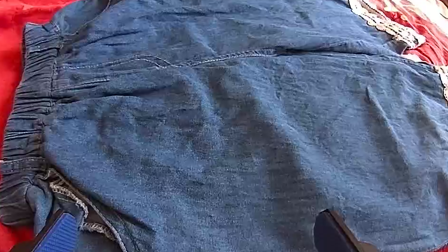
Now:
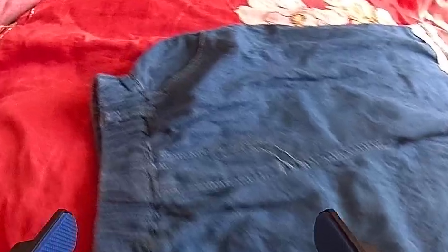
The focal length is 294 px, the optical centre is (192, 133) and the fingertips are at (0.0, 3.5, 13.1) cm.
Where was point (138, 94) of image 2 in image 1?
[55, 34]
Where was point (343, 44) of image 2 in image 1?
out of view
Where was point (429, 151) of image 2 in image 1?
[317, 61]
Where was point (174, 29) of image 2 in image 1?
out of view
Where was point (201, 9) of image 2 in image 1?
out of view
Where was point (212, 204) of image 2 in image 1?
[94, 91]
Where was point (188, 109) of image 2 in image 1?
[86, 35]
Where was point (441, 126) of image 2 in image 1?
[332, 42]
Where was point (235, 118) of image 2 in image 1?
[127, 42]
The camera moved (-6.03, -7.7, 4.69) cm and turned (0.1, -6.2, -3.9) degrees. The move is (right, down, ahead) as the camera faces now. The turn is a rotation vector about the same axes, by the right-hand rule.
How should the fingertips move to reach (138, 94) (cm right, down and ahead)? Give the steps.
In image 1: (55, 34)
Lens distortion: too large to triangulate
Depth ≈ 22.6 cm
Right of the camera ≈ -4.3 cm
Down from the camera ≈ -3.1 cm
Offset = (right, down, depth) - fingertips = (-4.3, -3.1, 22.6) - (0.0, 3.5, 13.1) = (-4.3, -6.6, 9.5) cm
Between the fingers? no
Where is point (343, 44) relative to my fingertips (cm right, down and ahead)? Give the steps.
In image 1: out of view, so can't triangulate
Depth ≈ 28.2 cm
Right of the camera ≈ 16.5 cm
Down from the camera ≈ -9.7 cm
Offset = (right, down, depth) - fingertips = (16.5, -9.7, 28.2) - (0.0, 3.5, 13.1) = (16.5, -13.2, 15.1) cm
Between the fingers? no
